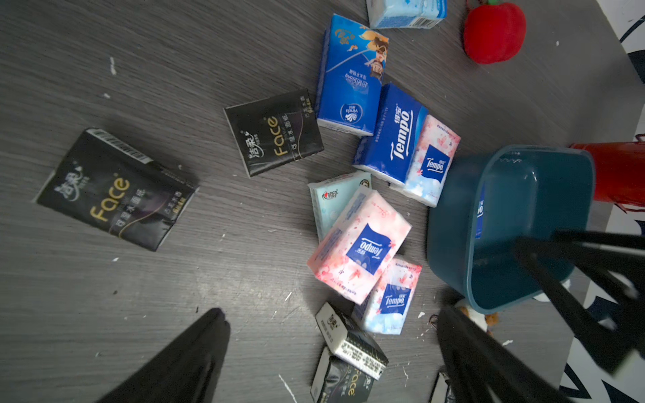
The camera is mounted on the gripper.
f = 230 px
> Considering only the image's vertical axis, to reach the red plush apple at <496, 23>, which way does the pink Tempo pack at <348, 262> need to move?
up
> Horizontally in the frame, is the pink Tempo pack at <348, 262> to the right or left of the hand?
right
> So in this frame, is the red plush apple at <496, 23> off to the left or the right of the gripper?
right
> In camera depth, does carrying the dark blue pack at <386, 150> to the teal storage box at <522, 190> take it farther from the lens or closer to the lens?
farther
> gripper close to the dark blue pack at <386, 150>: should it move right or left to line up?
right
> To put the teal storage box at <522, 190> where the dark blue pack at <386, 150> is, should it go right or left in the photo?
left
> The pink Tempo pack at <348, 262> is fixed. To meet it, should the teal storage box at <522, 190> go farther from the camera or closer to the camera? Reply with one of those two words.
closer
